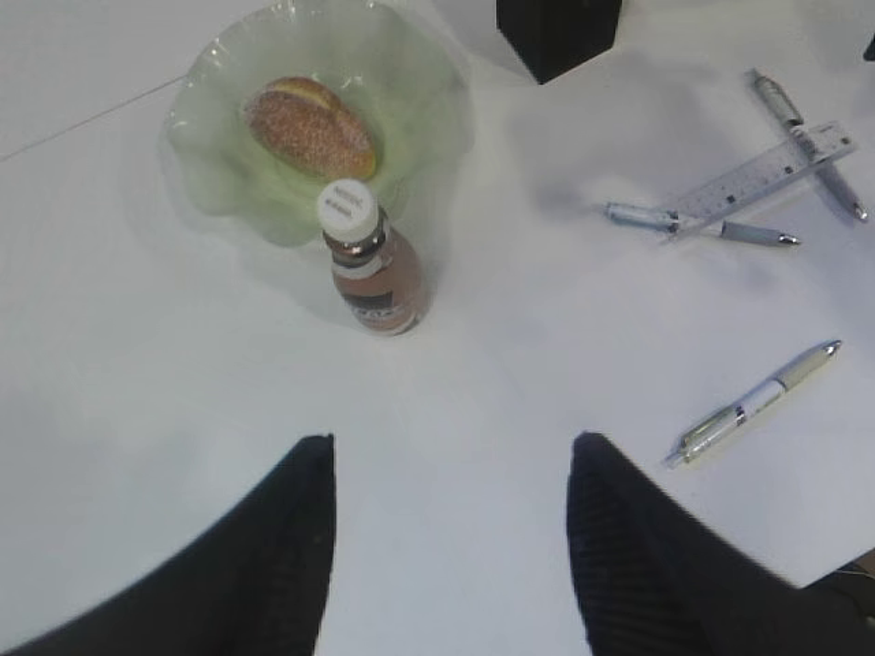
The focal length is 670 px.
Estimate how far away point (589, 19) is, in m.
0.510
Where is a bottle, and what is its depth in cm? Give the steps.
Location: (378, 272)
Edges: (334, 279), (401, 235)
Size in pixels = sqrt((401 - 334)^2 + (279 - 235)^2) = 80 px
Physical size: about 4.9 cm
Depth = focal length * physical size / size in pixels = 670 * 4.9 / 80 = 41.0 cm
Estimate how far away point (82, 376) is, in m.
0.511
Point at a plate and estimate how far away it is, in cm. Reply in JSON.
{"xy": [393, 75], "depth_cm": 54.2}
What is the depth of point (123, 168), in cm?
56.7
